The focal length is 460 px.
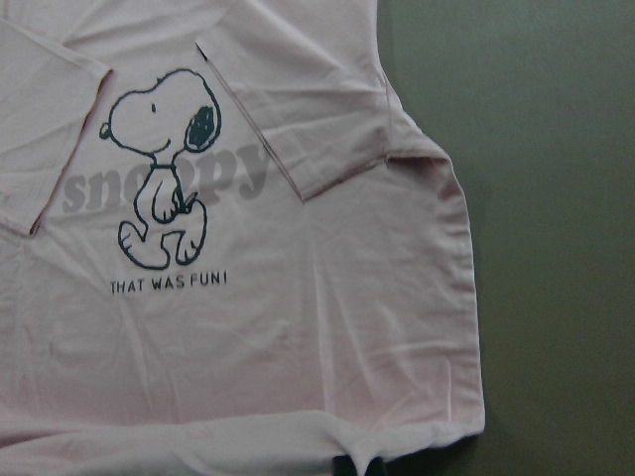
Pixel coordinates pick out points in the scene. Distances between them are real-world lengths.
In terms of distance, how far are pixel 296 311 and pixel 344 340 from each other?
0.043m

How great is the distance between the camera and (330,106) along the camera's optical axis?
360mm

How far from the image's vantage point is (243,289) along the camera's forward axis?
0.363m

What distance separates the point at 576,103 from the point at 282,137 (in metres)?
0.213

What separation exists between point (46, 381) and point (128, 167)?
0.660 feet

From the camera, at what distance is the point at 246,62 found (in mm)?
382

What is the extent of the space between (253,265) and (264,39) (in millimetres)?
187

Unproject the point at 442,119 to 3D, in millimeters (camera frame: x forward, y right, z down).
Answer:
(336, 90, -86)

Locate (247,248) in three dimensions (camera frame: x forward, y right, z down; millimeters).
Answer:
(366, -57, 10)

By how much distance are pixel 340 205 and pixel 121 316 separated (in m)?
0.209

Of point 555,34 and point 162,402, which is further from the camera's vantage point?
point 162,402

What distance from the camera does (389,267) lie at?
1.100 feet

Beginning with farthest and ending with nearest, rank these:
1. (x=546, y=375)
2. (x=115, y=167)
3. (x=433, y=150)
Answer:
(x=115, y=167) → (x=433, y=150) → (x=546, y=375)

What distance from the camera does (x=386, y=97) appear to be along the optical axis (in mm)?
349

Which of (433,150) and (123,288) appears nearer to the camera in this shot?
(433,150)

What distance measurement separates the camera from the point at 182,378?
368mm

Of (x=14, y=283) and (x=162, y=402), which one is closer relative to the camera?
(x=162, y=402)

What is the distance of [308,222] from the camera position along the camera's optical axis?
35.5 centimetres

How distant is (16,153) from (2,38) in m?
0.125

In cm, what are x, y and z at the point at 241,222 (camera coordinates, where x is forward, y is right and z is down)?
(37.0, -6.2, -1.1)

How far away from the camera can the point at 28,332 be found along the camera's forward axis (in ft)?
1.349

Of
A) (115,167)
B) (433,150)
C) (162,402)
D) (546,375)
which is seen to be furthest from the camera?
(115,167)

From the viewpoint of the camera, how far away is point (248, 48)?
38.3cm
